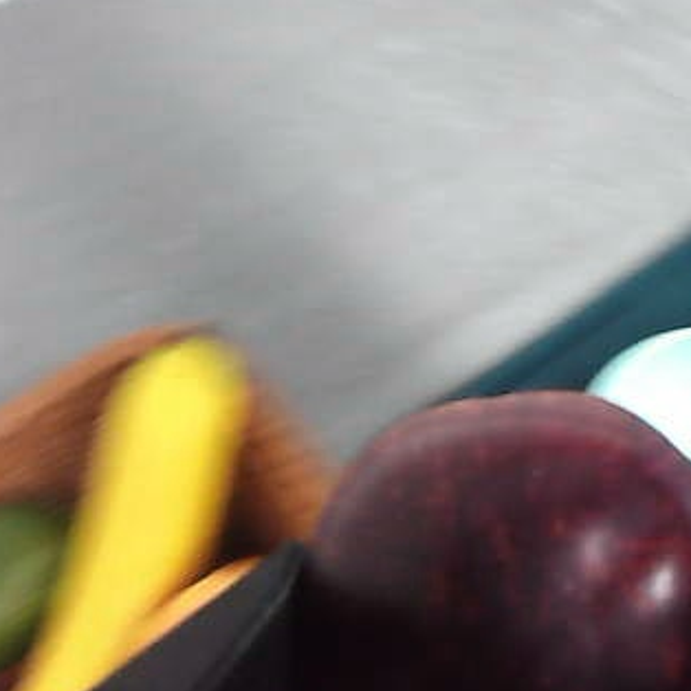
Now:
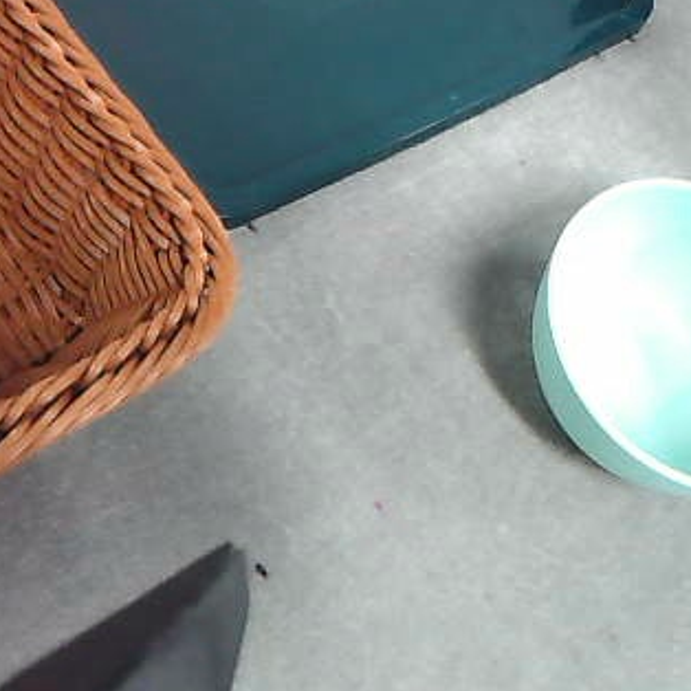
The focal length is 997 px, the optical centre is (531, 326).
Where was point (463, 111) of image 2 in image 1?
out of view
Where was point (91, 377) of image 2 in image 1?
out of view
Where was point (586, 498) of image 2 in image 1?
out of view
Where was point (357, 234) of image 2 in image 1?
out of view
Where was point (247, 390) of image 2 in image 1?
out of view
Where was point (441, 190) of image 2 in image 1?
out of view
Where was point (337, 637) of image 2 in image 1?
out of view
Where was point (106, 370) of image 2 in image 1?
out of view
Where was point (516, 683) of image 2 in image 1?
out of view
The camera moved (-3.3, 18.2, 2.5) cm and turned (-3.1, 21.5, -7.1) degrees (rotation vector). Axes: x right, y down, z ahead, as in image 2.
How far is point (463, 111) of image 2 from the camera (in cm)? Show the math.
In image 1: out of view, so can't triangulate
Depth ≈ 41.3 cm
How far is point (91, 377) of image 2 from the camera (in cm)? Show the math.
In image 1: out of view, so can't triangulate
Depth ≈ 25.5 cm
